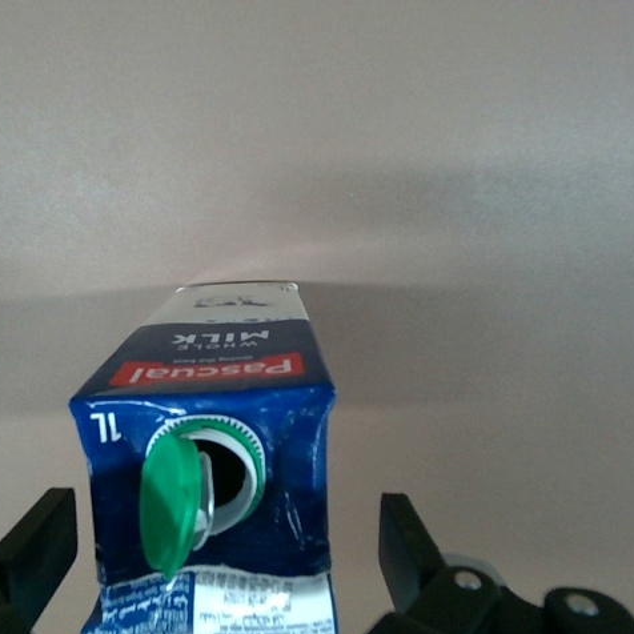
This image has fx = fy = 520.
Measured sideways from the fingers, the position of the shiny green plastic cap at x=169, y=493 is 0.01 m left.
